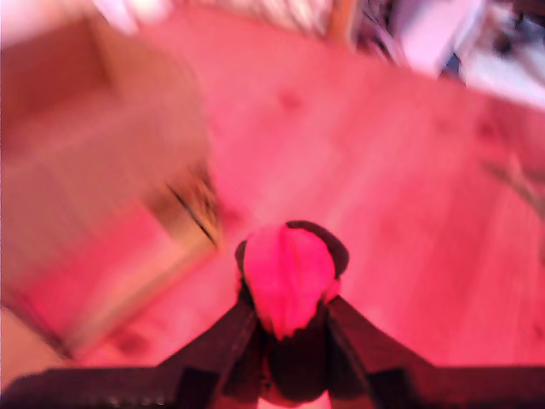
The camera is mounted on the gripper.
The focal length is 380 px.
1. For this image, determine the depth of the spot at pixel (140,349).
34.0 centimeters
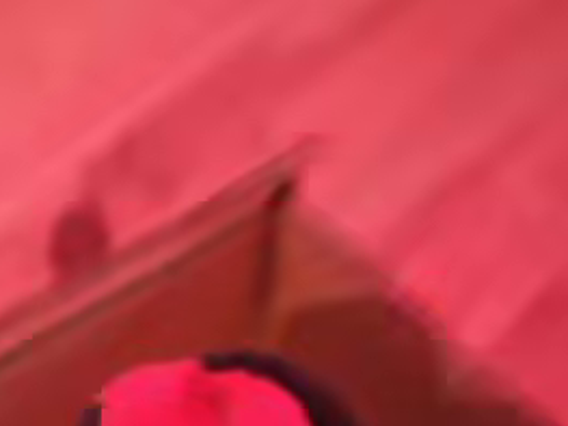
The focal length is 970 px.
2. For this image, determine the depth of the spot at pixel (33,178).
43.4 centimeters
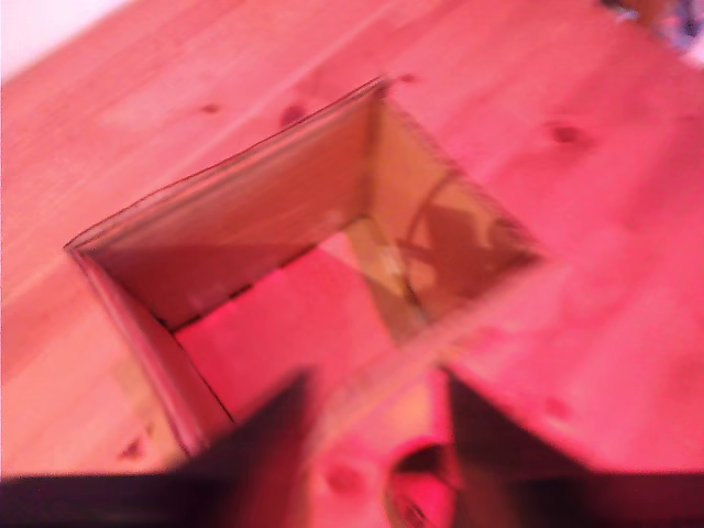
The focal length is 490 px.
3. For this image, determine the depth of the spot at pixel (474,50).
47.4 centimeters
